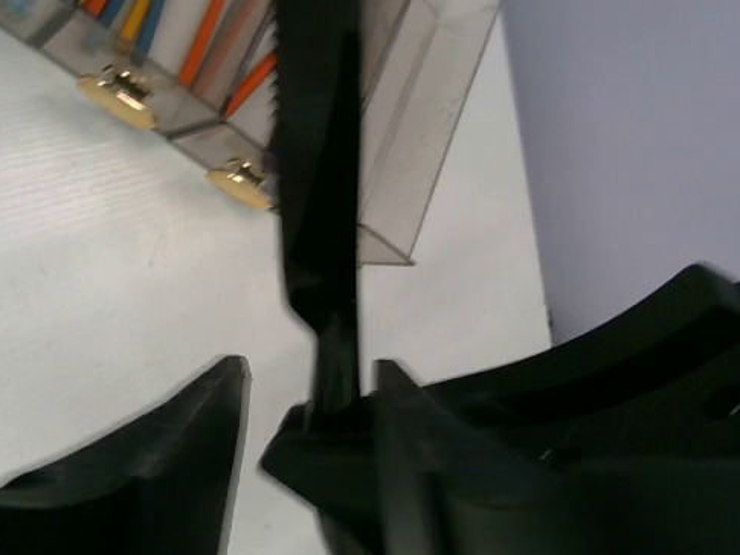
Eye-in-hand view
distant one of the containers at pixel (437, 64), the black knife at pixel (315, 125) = containers
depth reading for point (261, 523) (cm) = 39
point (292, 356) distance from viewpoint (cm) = 40
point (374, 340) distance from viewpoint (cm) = 46
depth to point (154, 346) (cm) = 33
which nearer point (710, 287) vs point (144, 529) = point (144, 529)
